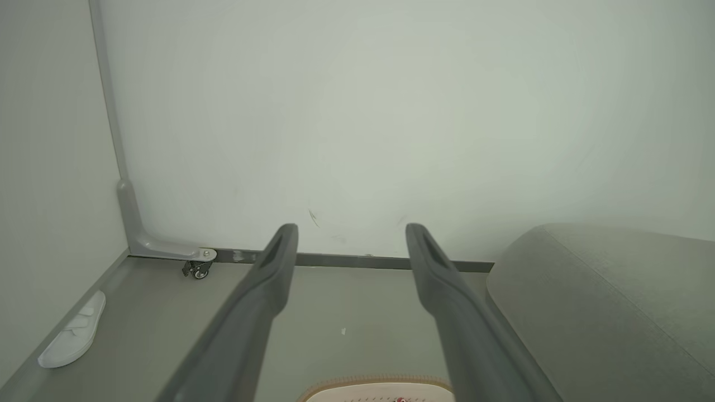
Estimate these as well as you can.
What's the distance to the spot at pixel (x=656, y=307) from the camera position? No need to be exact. 41 centimetres
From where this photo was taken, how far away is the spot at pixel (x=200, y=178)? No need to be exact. 67 centimetres
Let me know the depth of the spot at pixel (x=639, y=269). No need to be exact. 48 centimetres
